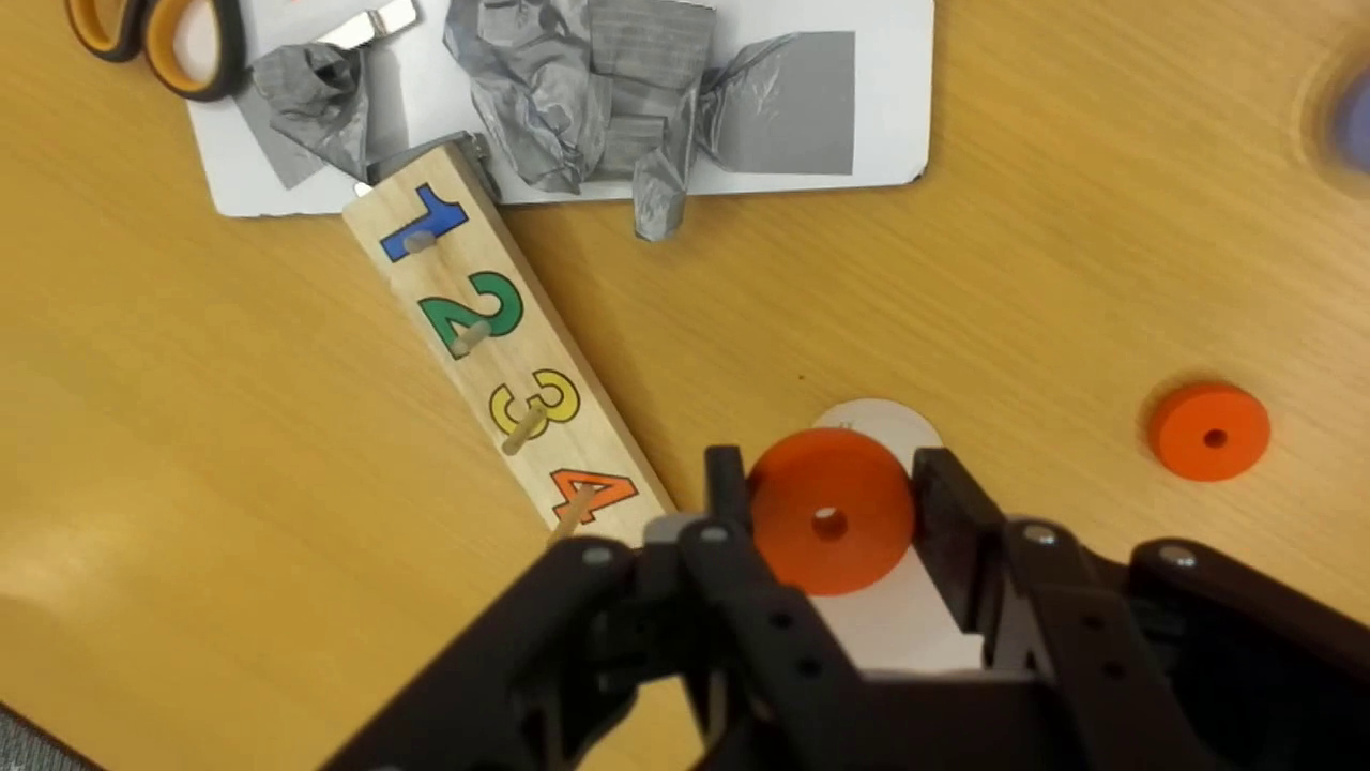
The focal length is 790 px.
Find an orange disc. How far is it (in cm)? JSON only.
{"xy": [830, 480], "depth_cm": 15.7}
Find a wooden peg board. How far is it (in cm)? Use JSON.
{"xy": [463, 282], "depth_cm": 30.2}
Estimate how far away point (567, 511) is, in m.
0.320
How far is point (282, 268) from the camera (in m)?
0.342
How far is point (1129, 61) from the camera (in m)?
0.255
